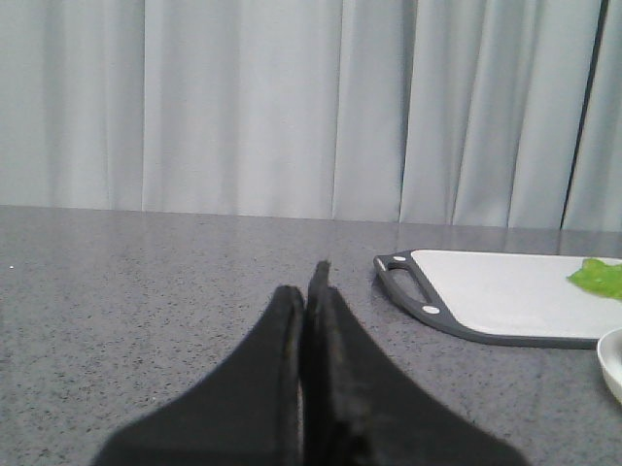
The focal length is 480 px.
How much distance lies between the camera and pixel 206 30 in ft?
2.398

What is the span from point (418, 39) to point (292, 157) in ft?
0.875

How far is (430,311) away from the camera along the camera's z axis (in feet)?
1.435

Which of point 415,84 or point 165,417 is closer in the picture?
point 165,417

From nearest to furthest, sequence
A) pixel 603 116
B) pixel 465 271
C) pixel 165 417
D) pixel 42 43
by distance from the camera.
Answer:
pixel 165 417, pixel 465 271, pixel 42 43, pixel 603 116

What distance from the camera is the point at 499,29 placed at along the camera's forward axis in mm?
740

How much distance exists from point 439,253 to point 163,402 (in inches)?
16.27

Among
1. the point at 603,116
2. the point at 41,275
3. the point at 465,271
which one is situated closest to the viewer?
the point at 41,275

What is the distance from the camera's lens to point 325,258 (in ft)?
1.948

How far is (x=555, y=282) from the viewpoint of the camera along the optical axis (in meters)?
0.538

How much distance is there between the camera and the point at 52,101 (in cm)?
74.8

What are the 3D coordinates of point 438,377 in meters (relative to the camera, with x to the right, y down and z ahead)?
(0.091, 0.119, 0.343)

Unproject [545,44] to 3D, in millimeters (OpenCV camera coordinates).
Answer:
(364, -261, 748)

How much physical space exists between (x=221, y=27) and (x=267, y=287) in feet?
1.451

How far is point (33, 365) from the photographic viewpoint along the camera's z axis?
1.091 ft

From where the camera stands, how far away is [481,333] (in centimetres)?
39.9

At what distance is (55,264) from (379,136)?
49.6 centimetres

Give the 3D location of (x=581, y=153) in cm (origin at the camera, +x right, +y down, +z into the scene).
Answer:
(44.5, -9.5, 79.2)

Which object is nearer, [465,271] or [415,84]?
[465,271]

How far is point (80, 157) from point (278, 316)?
0.770 meters

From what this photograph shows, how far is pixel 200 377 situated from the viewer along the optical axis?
338 mm

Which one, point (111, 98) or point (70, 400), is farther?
point (111, 98)

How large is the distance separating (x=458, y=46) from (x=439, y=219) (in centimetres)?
28.0
